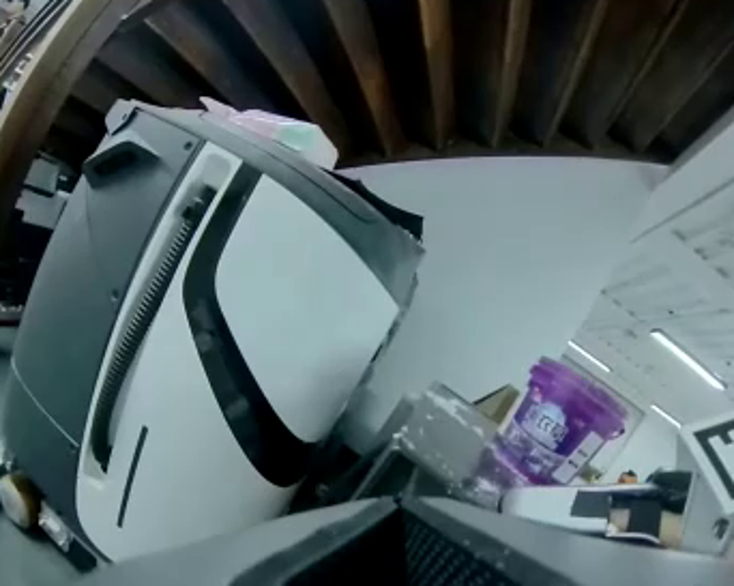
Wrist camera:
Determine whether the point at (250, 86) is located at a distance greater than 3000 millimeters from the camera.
nope

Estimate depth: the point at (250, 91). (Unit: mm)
approximately 1315 millimeters

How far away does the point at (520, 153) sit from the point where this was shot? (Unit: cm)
approximately 160.0 centimeters

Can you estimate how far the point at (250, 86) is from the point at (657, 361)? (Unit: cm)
approximately 550.3 centimeters

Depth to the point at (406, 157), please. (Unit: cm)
approximately 175.1 centimeters

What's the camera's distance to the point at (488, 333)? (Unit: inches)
approximately 64.9 inches

